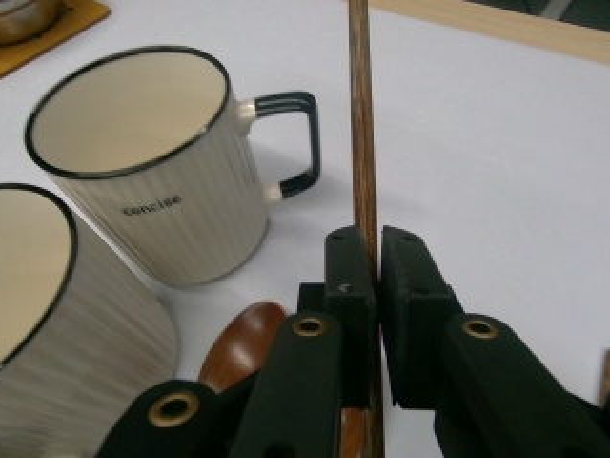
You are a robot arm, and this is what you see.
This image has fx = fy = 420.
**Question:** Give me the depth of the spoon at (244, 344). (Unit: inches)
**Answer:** Depth: 8.0 in.

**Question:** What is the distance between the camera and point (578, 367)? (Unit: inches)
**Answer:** I'd estimate 7.4 in.

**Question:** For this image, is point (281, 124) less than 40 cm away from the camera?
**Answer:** Yes

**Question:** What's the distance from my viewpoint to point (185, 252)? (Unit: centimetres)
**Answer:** I'd estimate 20.7 cm.

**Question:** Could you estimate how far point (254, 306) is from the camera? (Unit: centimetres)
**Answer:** Roughly 20.9 cm.

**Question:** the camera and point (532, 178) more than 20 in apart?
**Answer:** No

